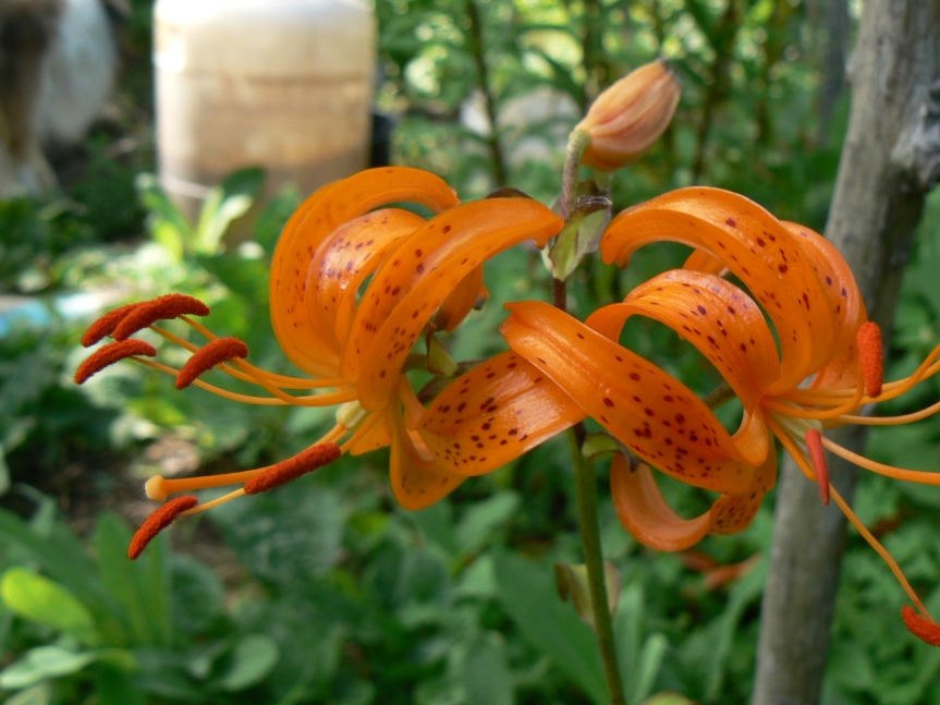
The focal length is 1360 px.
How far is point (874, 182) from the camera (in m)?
0.404
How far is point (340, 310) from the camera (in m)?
0.308
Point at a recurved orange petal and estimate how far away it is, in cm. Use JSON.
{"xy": [630, 398], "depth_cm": 28.0}
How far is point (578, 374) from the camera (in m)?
0.278
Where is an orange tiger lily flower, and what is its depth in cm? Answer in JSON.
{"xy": [756, 367], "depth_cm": 29.9}
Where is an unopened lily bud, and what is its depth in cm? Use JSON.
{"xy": [631, 117], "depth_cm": 33.4}
